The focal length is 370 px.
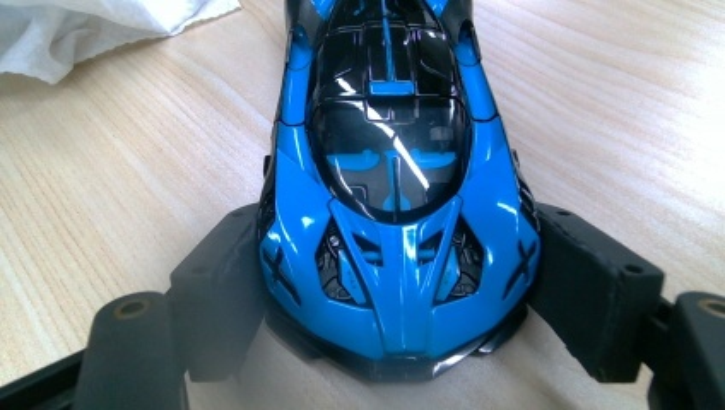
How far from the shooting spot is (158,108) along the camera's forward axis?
13.9 cm

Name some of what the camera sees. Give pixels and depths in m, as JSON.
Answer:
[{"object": "tissue", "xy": [103, 26], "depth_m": 0.150}, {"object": "toy car", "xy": [394, 197], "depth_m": 0.080}]

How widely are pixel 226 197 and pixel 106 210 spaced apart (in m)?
0.038

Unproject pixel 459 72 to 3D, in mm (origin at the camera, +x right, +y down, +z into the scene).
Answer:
(25, -34, 95)

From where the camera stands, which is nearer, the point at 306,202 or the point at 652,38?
the point at 306,202

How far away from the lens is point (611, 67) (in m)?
0.147

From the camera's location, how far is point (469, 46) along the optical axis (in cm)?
10.4

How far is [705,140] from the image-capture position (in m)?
0.127

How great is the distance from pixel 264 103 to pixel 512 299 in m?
0.109

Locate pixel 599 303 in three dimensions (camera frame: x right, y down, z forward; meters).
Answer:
(0.042, 0.017, 0.065)

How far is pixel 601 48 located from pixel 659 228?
0.272ft

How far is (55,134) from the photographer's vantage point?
5.26 inches

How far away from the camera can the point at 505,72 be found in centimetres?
14.6

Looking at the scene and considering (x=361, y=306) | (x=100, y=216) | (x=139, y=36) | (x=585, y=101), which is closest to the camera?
(x=361, y=306)

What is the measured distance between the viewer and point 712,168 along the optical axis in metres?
0.122

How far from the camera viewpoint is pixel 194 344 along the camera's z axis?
2.48 inches

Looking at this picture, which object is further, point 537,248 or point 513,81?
point 513,81

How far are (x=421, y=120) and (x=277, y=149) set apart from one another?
3.4 centimetres
